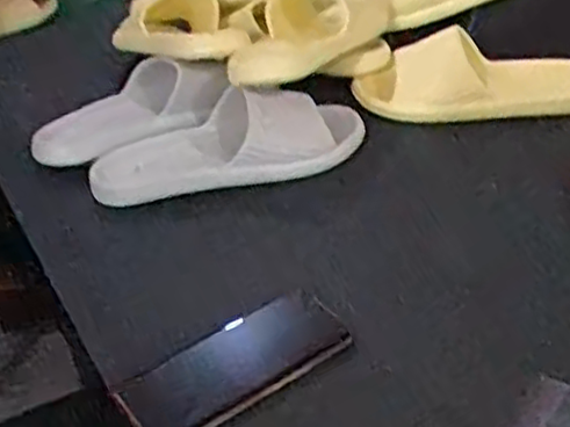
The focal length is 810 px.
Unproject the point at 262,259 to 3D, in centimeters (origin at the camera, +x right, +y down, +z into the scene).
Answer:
(-2.4, 5.1, 89.3)

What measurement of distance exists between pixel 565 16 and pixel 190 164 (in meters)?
0.58

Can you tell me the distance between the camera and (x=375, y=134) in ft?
2.71

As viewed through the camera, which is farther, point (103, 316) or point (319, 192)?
point (103, 316)

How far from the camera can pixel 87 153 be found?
0.87 metres

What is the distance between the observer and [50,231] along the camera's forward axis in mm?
842

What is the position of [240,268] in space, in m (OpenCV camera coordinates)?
(-0.049, 0.061, 0.895)

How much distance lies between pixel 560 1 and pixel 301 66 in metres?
0.42

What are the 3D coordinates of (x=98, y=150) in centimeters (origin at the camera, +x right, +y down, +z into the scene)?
(-19.9, -6.7, 87.0)

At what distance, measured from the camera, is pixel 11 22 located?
1.59 meters

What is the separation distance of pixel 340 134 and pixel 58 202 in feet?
0.95

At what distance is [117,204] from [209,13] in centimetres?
53.1

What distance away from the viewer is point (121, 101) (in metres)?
0.96

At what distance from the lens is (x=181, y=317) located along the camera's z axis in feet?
3.10

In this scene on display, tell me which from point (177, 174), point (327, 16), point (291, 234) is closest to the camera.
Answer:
point (177, 174)

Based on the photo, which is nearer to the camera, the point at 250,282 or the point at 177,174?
the point at 177,174

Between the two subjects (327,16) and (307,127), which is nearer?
(307,127)

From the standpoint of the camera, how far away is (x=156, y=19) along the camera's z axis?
1212mm

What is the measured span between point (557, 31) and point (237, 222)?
0.54 metres

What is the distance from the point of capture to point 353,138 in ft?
2.70

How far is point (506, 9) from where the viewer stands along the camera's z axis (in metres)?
1.03

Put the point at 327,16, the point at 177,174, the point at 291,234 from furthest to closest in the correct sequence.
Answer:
1. the point at 327,16
2. the point at 291,234
3. the point at 177,174

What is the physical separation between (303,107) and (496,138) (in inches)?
7.99
